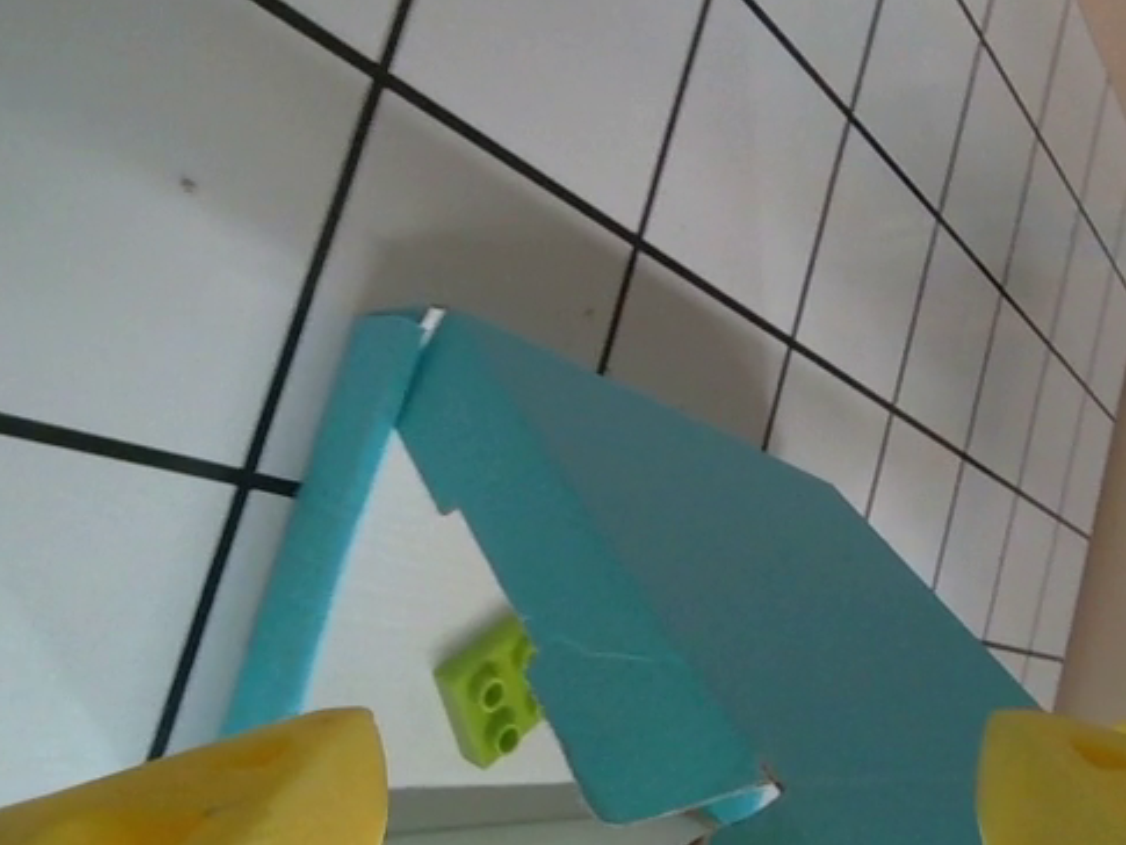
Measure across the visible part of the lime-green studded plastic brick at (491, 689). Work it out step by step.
Real span ≈ 3.3 cm
Endpoints: (469, 644), (519, 743)
Span in pixels = √((519 - 469)² + (743 - 644)²) = 111 px
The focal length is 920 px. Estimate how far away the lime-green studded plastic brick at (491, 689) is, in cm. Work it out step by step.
Distance from the camera = focal length · real span / span in pixels = 920 · 3.3 / 111 = 27.4 cm
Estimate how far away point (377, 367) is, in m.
0.21
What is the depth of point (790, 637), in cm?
18.5
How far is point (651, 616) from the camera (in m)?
0.15
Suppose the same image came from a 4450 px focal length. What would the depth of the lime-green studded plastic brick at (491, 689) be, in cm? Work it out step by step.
Distance from the camera = focal length · real span / span in pixels = 4450 · 3.3 / 111 = 132.3 cm
